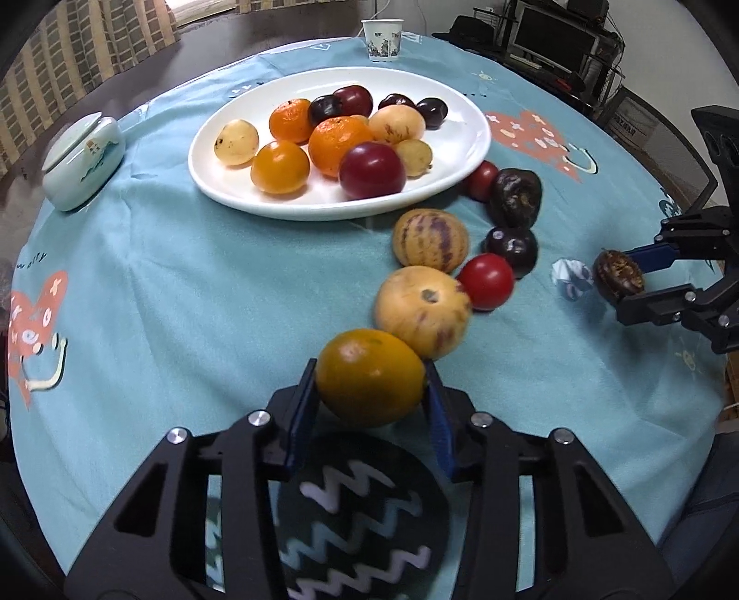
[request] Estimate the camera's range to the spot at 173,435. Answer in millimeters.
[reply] Depth: 62 millimeters.
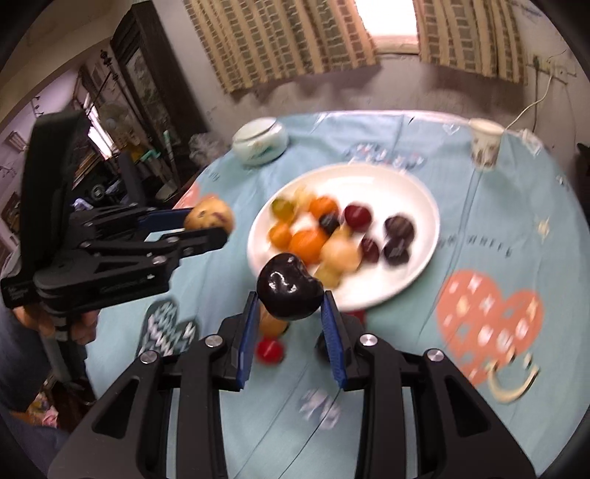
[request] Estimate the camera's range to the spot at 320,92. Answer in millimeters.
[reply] Depth: 957 millimeters.
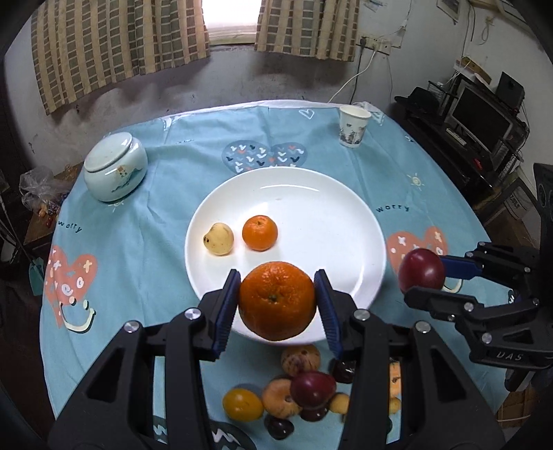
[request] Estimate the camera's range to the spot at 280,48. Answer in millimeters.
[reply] Depth: 665 millimeters.
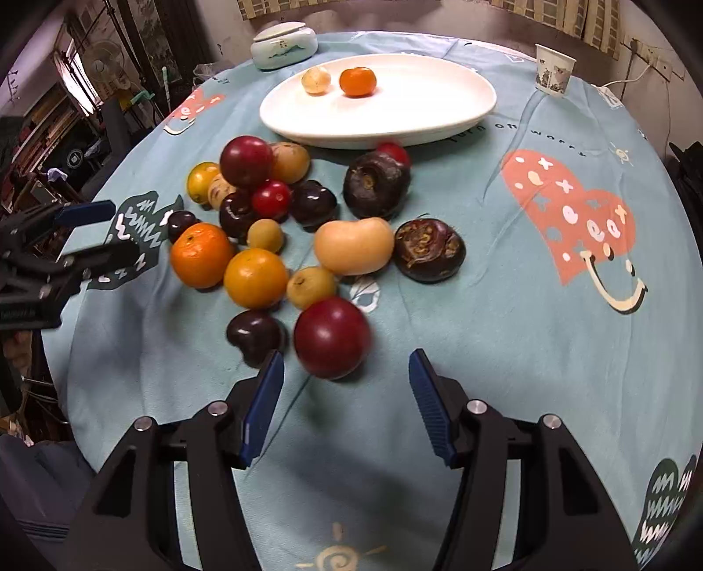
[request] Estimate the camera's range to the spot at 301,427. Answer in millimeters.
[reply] Depth: 129 millimeters.
